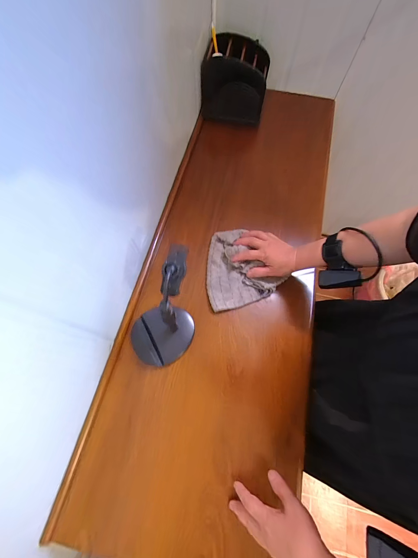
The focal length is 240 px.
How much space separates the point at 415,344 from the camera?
8.64 inches

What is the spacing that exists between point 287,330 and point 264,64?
2.329 feet

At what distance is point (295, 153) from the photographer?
2.895ft

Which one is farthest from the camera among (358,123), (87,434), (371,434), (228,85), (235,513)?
(358,123)

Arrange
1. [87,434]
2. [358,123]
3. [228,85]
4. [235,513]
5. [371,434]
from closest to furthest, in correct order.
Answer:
[371,434] < [235,513] < [87,434] < [228,85] < [358,123]

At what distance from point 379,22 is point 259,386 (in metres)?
0.88

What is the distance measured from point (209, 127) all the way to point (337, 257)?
542mm

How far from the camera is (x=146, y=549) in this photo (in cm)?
38.0

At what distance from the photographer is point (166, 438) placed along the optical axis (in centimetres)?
44.8

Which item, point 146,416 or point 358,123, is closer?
point 146,416

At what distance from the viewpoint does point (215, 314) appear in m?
0.53

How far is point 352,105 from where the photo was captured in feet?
2.56

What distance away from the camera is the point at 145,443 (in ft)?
1.45

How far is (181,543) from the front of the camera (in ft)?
1.27

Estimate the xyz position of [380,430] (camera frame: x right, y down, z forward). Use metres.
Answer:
(0.168, 0.148, 0.239)

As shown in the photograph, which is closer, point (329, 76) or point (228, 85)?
point (228, 85)

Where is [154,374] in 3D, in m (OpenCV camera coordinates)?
(-0.109, 0.189, 0.483)

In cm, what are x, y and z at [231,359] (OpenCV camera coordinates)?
(4.6, 16.5, 50.2)

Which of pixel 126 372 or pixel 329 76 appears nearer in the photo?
pixel 126 372

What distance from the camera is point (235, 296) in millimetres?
531

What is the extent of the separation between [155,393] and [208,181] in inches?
27.61

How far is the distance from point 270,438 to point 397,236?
40.0 centimetres

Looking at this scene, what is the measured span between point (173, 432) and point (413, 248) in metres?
0.48
